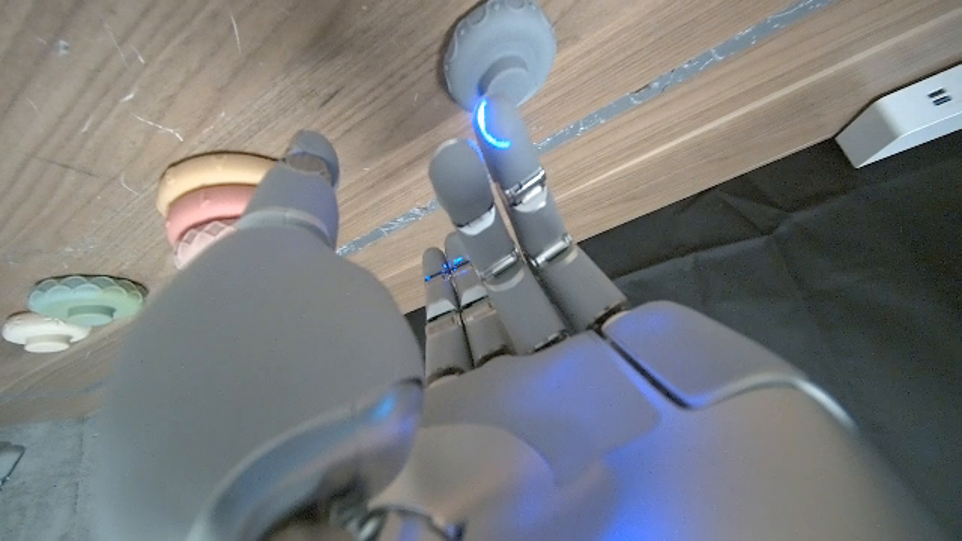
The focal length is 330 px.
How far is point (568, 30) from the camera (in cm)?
18.3
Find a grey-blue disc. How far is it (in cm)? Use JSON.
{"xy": [496, 47], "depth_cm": 16.2}
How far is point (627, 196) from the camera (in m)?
0.396
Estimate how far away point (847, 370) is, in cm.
36.5
